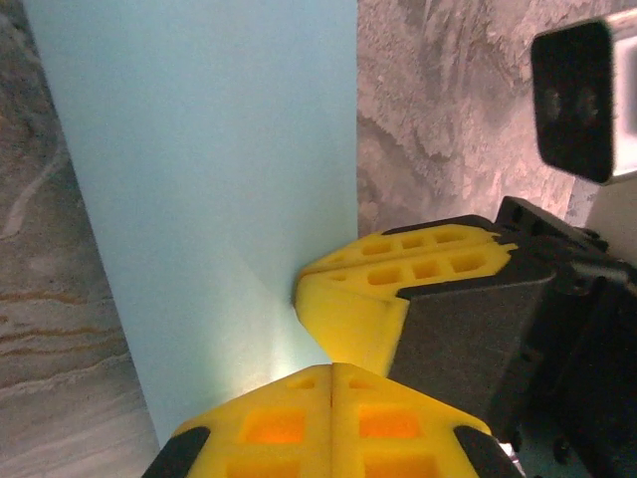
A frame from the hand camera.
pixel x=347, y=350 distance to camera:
112 mm.
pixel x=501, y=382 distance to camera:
108 mm.
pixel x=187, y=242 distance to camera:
92 mm.
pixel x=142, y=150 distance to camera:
79 mm.
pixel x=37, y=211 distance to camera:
70 mm.
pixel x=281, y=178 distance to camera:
110 mm.
